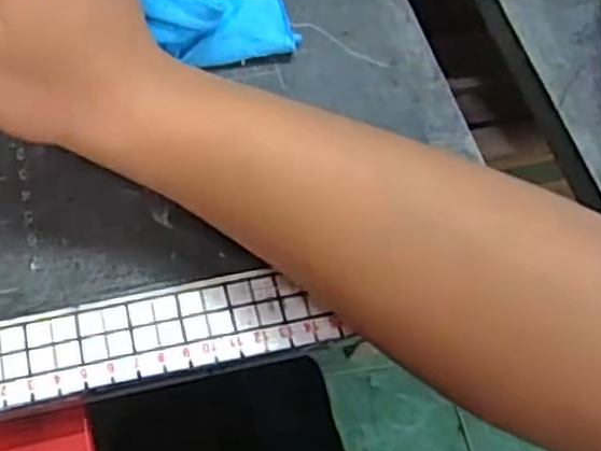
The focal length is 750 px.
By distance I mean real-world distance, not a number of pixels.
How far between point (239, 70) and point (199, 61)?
20mm

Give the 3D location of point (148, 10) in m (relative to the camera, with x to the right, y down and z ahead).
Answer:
(-0.067, -0.094, 0.315)

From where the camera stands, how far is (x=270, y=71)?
13.73 inches

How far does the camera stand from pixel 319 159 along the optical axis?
0.26 m

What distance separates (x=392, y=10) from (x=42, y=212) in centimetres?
20.0

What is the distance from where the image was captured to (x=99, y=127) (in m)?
0.25

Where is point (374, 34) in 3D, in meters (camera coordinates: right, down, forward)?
(0.035, -0.094, 0.369)

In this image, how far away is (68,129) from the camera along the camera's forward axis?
25.0 centimetres

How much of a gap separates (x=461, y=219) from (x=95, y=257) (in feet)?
0.46

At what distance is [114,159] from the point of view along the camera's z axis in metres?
0.26

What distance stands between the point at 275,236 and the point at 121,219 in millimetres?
75

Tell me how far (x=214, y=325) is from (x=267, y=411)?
0.797 feet

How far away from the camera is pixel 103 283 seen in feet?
0.97

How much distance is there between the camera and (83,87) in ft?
0.80

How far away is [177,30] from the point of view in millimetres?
320

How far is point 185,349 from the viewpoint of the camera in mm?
293

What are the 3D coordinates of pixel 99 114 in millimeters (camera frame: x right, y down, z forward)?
(-69, -38, 249)
